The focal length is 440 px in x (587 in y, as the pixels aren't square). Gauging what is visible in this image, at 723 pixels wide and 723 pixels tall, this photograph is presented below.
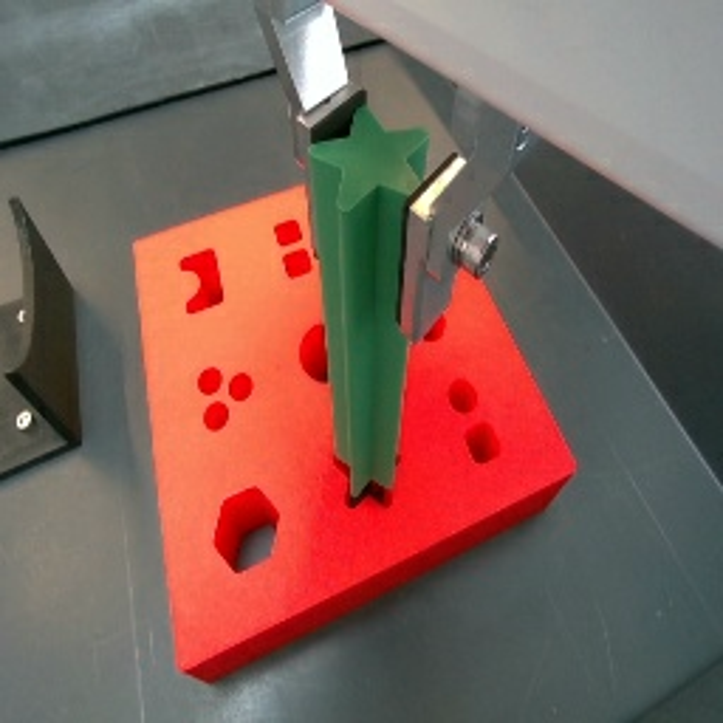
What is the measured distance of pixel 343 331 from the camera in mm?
146

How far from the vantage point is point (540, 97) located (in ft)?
0.227

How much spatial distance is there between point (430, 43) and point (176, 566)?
223 millimetres

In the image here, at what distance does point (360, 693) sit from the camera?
25.0 cm

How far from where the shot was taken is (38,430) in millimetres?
311

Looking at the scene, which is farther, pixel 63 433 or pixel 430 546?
pixel 63 433

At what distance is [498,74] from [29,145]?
1.763 feet

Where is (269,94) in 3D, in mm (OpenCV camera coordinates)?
(-93, -222, 487)

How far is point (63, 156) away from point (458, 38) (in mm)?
497

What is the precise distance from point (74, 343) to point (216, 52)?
29.0 cm

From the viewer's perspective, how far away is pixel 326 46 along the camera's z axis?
0.123m

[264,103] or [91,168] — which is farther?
[264,103]

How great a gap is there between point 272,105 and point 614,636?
0.467m

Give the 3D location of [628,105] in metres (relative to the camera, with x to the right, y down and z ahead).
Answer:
(0.039, -0.027, 0.062)

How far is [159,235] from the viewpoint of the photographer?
33.1 cm

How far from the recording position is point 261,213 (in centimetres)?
34.0

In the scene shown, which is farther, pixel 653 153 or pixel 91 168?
pixel 91 168

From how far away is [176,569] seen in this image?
0.752 feet

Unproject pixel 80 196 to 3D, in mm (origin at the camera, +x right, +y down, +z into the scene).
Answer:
(-262, -119, 419)

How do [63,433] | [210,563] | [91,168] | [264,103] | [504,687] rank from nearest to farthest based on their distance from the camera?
[210,563]
[504,687]
[63,433]
[91,168]
[264,103]

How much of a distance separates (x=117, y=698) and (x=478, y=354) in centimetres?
26.4

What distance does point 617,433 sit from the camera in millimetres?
318

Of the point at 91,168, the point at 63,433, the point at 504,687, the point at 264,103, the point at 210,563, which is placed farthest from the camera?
the point at 264,103
